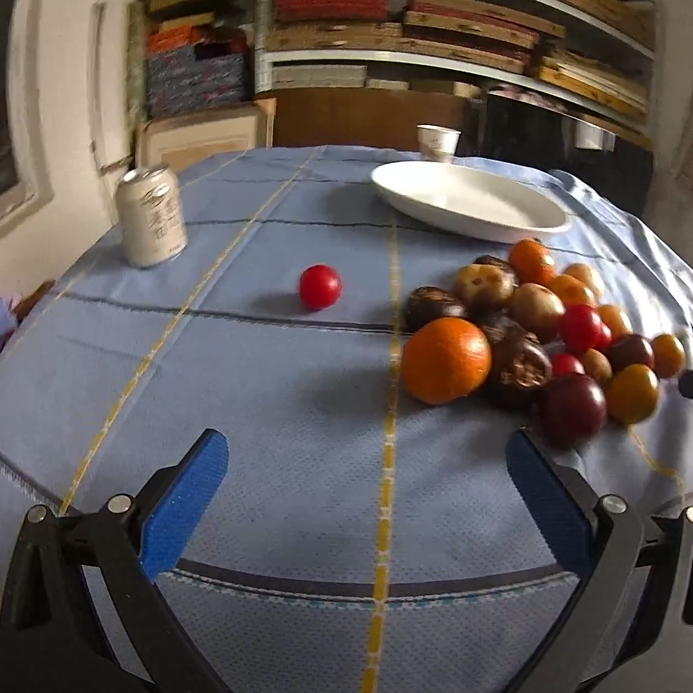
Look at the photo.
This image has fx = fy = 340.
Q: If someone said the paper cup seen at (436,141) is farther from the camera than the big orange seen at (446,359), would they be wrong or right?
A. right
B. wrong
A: A. right
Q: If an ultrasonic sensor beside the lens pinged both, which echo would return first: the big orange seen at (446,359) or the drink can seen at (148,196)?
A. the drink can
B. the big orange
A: B. the big orange
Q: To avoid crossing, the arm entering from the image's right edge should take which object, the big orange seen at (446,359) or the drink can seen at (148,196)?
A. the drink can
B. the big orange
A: B. the big orange
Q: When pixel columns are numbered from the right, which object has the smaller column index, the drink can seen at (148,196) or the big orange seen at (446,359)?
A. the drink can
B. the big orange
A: B. the big orange
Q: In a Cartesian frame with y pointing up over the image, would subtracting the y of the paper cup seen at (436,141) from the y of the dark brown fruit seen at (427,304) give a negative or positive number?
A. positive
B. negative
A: B. negative
